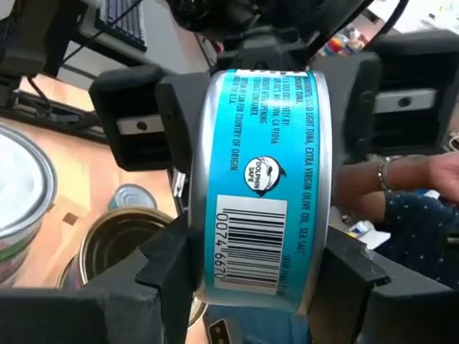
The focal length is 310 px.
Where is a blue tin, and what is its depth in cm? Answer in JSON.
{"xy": [263, 172], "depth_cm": 7.6}
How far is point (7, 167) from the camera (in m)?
0.171
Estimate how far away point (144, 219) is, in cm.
20.7
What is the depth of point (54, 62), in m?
0.883
